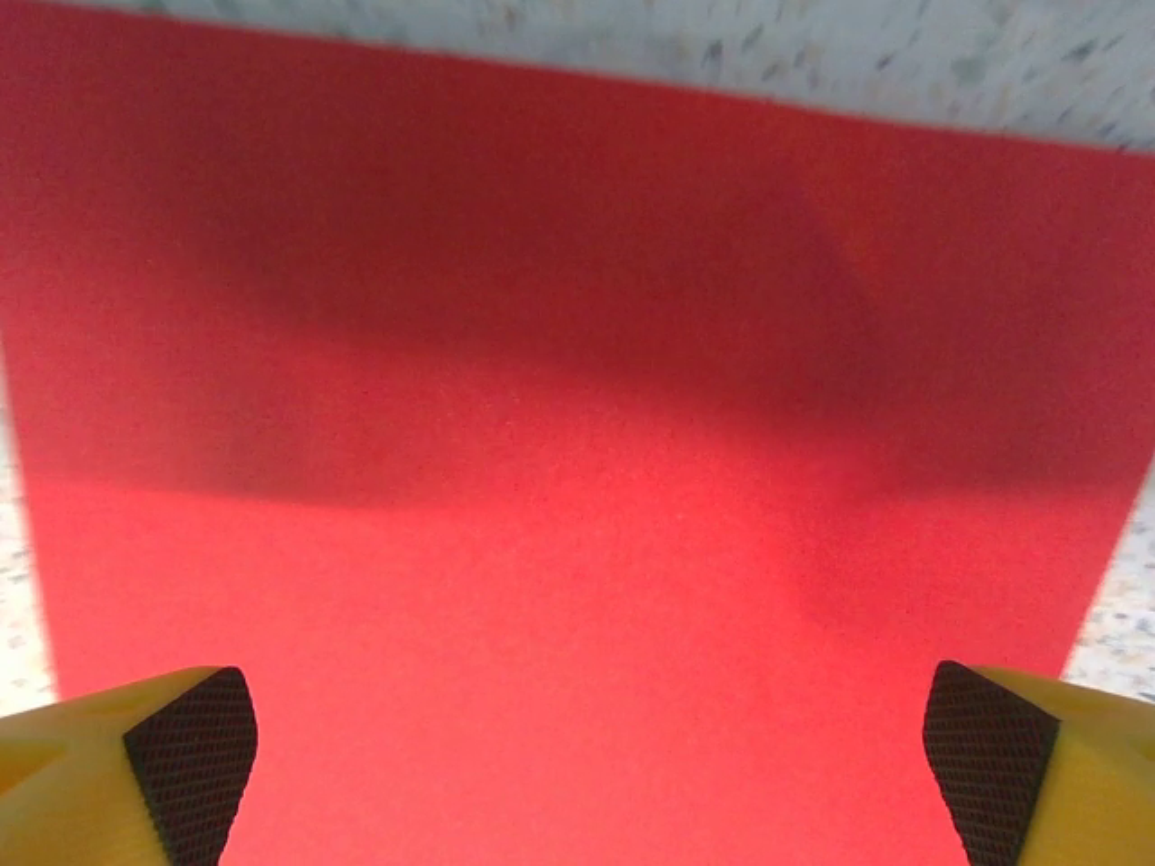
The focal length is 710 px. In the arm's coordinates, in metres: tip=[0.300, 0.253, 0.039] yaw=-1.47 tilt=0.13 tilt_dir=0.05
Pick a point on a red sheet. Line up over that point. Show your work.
Red sheet: at (587, 433)
Going straight down, the gripper lands at: (587, 576)
Gap right in the image: about 0.001 m
Gap up in the image: about 0.026 m
Image right, in the arm's axes = (cos(yaw), sin(yaw)) = (cos(-1.47), sin(-1.47)) = (0.101, -0.995)
Image up, in the arm's axes = (-sin(yaw), cos(yaw)) = (0.995, 0.101)
Move = gap right * image right + gap up * image up = 0.001 * (0.101, -0.995) + 0.026 * (0.995, 0.101) = (0.026, 0.002) m
Target = tip + move = (0.300, 0.253) + (0.026, 0.002) = (0.326, 0.255) m
Distance to move = sqrt(0.026^2 + 0.002^2) = 0.026 m
Lined up before the move (within 0.02 m)? 0.026 >= 0.02, so no
